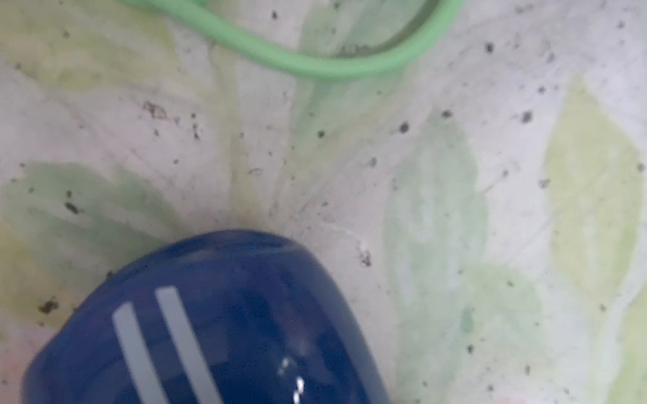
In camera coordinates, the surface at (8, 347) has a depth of 8.2 cm.
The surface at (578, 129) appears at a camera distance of 10.2 cm.
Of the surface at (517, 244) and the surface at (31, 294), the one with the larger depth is the surface at (517, 244).
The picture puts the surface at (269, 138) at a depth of 8.8 cm.
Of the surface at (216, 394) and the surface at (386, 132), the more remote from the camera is the surface at (386, 132).
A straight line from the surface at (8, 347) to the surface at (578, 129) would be 12.0 cm long.
